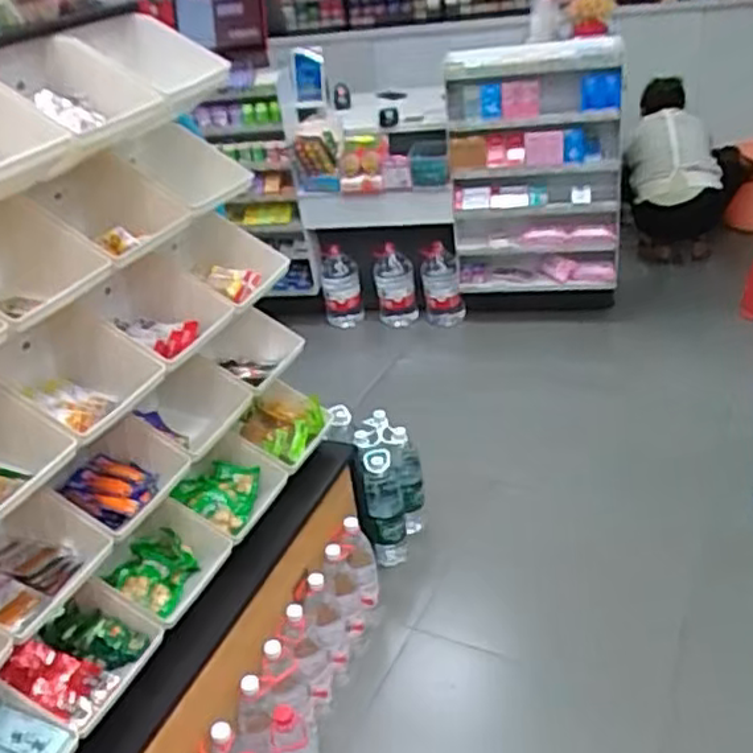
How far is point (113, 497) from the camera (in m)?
1.404
